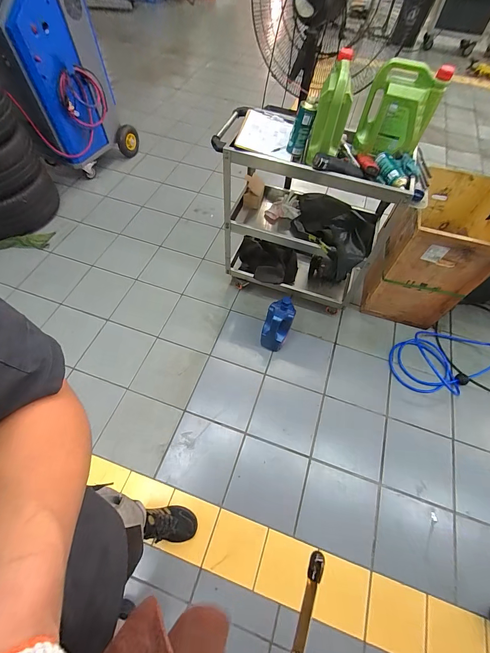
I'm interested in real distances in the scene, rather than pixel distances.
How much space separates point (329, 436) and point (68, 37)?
282.6cm

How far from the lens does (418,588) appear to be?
1140mm

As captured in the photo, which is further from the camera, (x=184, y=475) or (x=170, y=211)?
(x=170, y=211)

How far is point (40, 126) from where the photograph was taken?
1.992 meters

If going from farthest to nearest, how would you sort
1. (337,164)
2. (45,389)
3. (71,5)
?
(71,5) → (337,164) → (45,389)

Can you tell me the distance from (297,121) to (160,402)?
1.321 m

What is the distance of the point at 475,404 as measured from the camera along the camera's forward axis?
1.629 meters

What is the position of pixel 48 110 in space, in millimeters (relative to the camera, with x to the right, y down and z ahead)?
(-1308, -1439, 1933)

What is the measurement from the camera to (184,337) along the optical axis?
167.7cm

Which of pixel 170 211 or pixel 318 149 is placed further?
pixel 170 211

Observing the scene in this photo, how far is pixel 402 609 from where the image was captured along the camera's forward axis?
1.095 m

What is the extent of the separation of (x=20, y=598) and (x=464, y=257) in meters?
1.630

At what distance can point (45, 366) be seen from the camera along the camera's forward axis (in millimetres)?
260

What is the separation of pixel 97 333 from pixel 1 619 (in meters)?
1.617

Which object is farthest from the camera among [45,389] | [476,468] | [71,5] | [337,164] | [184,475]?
[71,5]

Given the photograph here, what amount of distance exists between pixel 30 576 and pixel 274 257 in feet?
5.529

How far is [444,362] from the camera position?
65.11 inches

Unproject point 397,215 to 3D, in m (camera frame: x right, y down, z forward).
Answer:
(0.731, -0.531, 1.390)

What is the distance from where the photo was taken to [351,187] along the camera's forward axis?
1047mm

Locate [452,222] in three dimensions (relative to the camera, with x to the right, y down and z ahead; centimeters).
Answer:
(120.4, -60.5, 168.4)

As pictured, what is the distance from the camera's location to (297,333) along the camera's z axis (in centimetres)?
167.5

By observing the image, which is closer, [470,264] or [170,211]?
[470,264]

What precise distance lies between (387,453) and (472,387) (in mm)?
715
